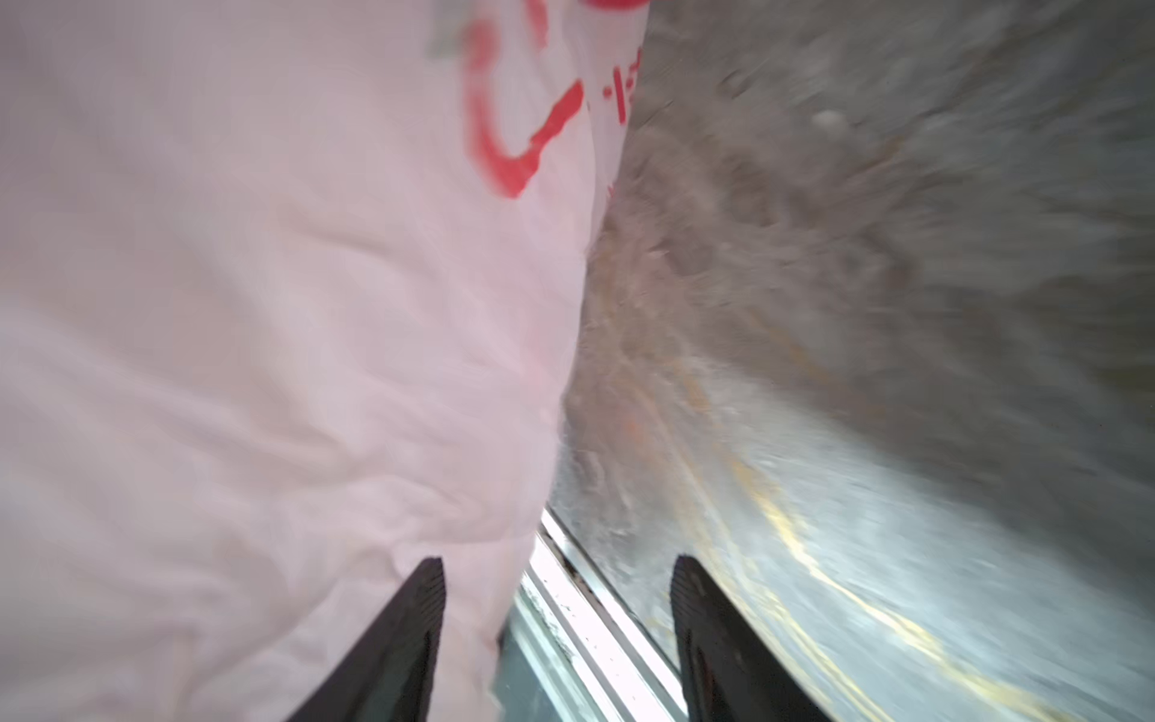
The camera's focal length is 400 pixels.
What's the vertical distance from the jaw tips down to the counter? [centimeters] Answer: 12.7cm
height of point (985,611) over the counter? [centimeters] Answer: 0.0cm
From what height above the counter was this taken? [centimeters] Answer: 19.8cm
